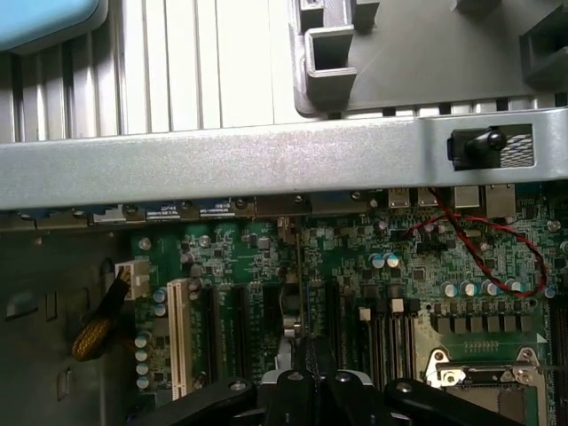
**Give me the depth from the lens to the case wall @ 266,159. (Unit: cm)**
8.4 cm

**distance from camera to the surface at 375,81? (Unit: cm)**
24.7 cm

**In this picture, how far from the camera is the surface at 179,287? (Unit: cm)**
22.6 cm

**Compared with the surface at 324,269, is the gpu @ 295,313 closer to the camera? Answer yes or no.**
yes

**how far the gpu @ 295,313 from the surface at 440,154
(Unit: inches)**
4.6 in

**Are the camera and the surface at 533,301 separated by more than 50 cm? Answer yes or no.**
no

